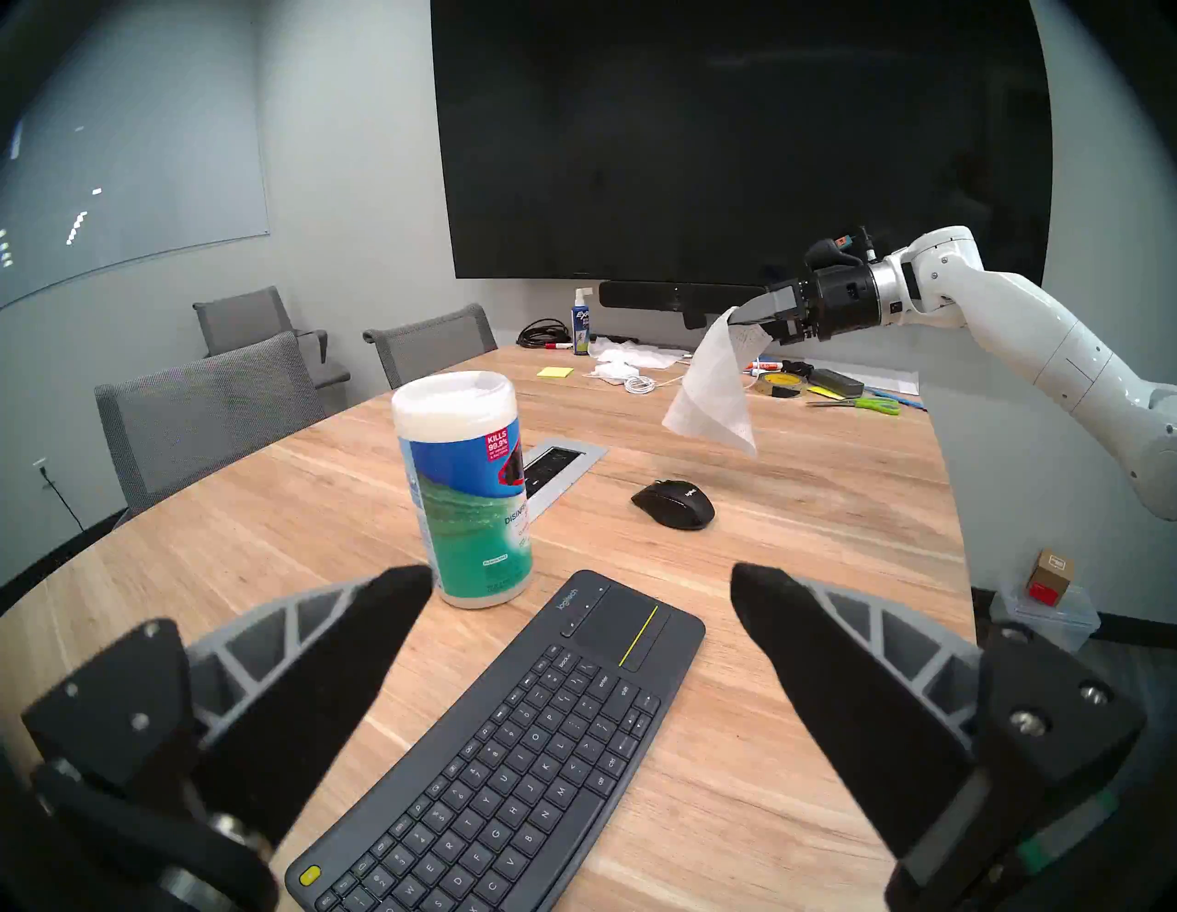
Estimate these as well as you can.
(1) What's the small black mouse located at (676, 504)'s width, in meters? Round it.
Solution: 0.08 m
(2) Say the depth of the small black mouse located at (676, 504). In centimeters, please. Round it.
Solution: 53 cm
